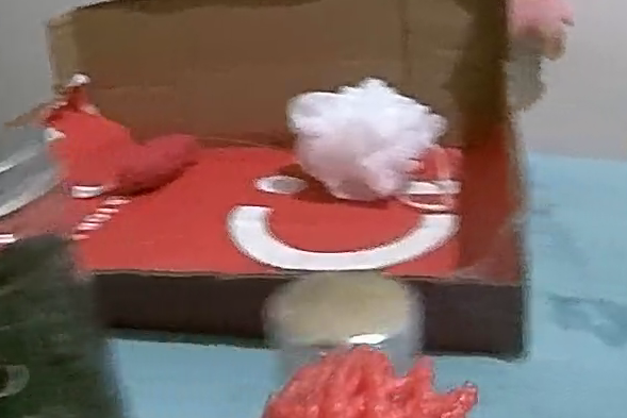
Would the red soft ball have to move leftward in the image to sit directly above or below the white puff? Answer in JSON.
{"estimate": "no"}
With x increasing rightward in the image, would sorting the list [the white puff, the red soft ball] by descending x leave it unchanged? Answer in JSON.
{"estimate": "yes"}
